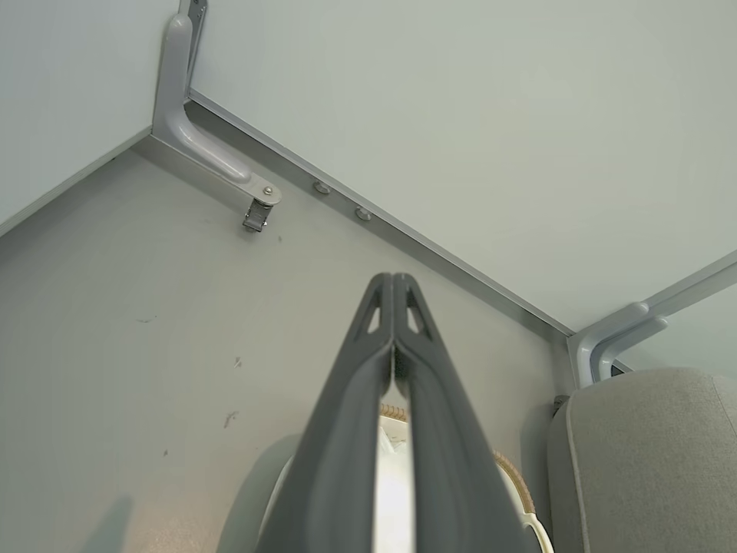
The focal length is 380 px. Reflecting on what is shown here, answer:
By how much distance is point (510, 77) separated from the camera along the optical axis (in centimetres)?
56.9

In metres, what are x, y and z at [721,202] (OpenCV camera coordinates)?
(0.606, -0.129, 0.601)

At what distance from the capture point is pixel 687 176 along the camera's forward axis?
0.589m

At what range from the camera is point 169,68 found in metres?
0.543

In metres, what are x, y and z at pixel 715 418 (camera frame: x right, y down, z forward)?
(0.465, 0.190, 0.457)

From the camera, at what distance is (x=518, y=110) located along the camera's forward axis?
596mm

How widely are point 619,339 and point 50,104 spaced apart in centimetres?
108.0

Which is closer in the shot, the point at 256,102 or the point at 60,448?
the point at 60,448

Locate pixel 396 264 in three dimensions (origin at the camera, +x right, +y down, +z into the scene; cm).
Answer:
(6.4, -2.7, 83.2)

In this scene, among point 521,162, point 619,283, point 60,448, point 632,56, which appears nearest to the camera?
point 60,448

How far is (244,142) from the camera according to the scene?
83.9cm

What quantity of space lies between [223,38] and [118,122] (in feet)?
0.799

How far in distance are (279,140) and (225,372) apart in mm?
450

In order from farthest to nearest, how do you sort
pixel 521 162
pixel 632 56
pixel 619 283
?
pixel 619 283 → pixel 521 162 → pixel 632 56

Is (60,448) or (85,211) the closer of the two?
(60,448)

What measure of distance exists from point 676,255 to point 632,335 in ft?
0.755

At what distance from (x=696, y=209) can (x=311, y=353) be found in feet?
2.332

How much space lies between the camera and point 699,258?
674 millimetres

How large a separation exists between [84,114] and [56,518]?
44.7cm

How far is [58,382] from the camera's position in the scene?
0.433 metres

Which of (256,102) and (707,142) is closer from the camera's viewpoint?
(707,142)

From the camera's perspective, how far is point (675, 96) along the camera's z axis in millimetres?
523

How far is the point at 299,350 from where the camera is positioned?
608 millimetres
